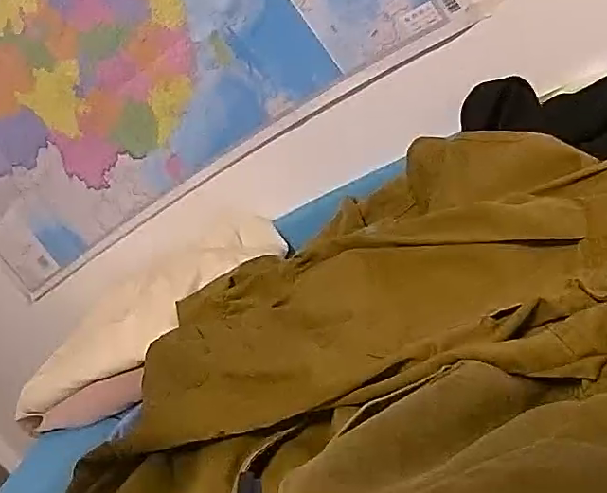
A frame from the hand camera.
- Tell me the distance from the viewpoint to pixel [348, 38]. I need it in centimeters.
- Somewhere near 58.1 cm.
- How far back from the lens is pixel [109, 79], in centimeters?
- Roughly 70.8 cm from the viewpoint.
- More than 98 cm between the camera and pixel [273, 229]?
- no
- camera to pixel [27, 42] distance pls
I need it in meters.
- The depth is 0.711 m.
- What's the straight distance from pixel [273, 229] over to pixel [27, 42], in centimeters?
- About 43.0 cm, straight-line.
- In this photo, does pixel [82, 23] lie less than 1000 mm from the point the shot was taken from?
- yes
